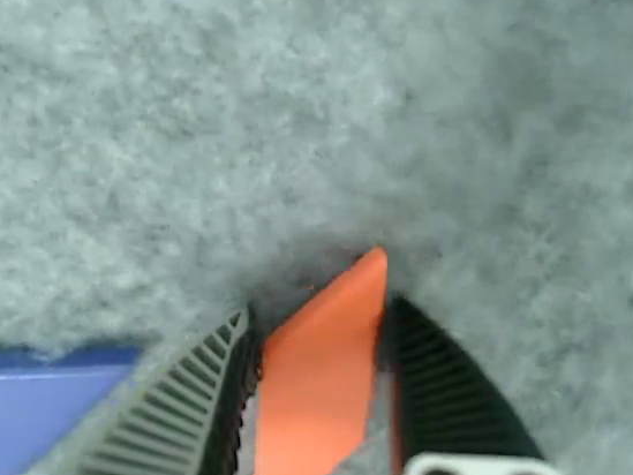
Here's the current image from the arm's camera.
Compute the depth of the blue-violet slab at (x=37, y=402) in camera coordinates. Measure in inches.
4.1 inches
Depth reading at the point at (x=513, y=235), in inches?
4.4 inches
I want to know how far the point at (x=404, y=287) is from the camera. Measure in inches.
4.4 inches
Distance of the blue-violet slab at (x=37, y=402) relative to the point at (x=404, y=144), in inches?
3.5 inches
